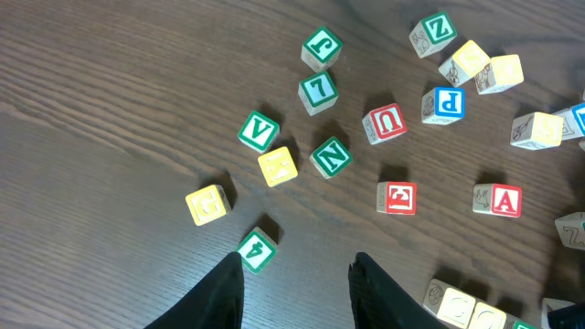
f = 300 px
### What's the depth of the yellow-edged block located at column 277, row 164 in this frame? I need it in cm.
28.1 centimetres

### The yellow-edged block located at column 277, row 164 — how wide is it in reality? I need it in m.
0.031 metres

